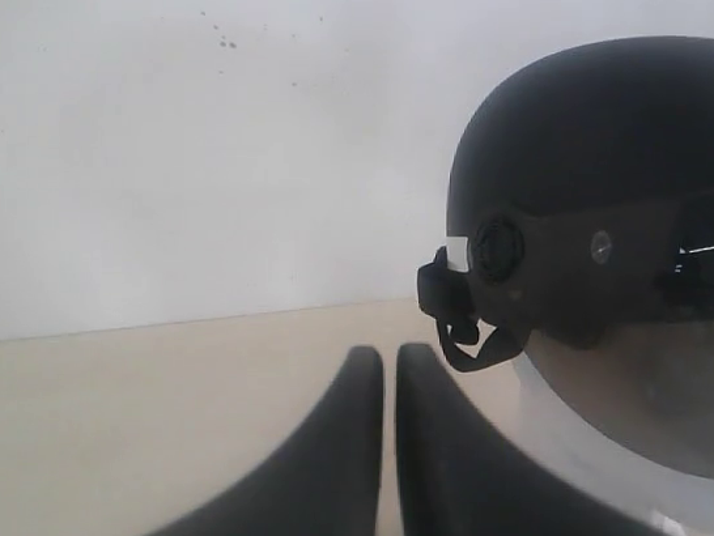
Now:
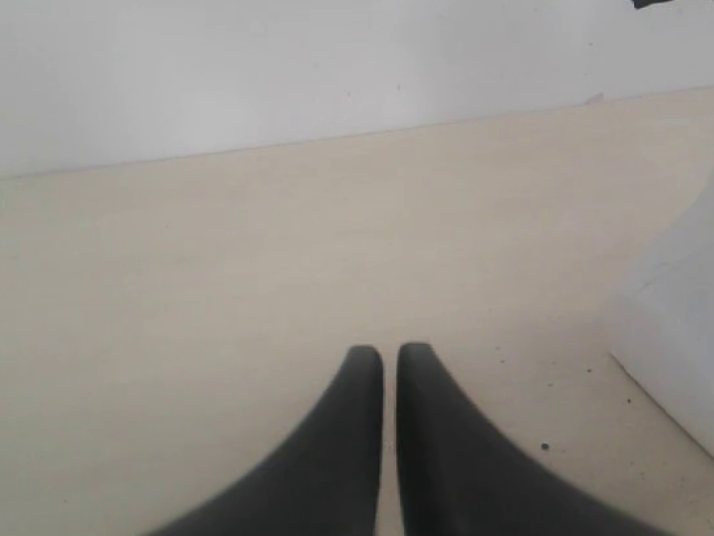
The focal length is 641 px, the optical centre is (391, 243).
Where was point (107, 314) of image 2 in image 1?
[20, 515]
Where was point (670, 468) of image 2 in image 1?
out of view
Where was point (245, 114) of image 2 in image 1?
[155, 296]
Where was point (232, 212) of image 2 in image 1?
[138, 400]
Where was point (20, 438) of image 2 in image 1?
out of view
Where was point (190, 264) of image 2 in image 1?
[97, 460]
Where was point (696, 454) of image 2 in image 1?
out of view
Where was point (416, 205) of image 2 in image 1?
[303, 400]
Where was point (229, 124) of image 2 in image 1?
[140, 305]
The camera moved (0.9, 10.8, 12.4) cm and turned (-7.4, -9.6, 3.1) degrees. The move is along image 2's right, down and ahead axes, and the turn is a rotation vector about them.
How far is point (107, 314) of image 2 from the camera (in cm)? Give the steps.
Same point in image 1: (20, 515)
Lens distortion: small
With the camera's turn undone = (20, 515) rotated by (7.4, 9.6, -3.1) degrees = (175, 420)
Shift in y = 420 - 314 = 106 px
Pixels from centre = 420 - 243 = 177 px
Depth = (focal length * move down - pixels from centre * move ahead) / shift = (641 * 10.8 - 177 * 12.4) / 106 = (6922.8 - 2194.8) / 106 = 4728 / 106 = 44.6 cm
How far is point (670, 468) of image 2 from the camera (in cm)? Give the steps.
Same point in image 1: out of view, so can't triangulate
Estimated depth: about 31.3 cm
